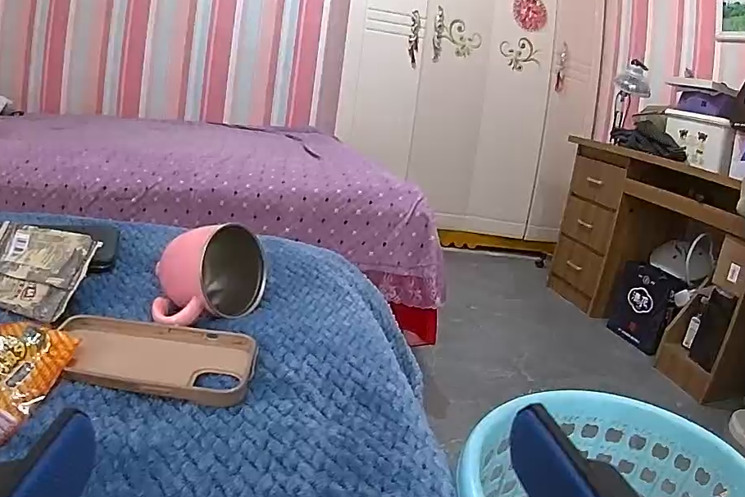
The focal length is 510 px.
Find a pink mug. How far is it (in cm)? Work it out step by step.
Location: (227, 271)
Edges: (160, 281), (265, 265)
Size in pixels = √((265 - 160)² + (281 - 265)²) = 106 px
Actual size ≈ 9.1 cm
Depth = focal length · actual size / size in pixels = 510 · 9.1 / 106 = 43.8 cm
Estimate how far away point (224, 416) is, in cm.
28.9
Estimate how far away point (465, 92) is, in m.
2.463
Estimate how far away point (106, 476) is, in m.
0.224
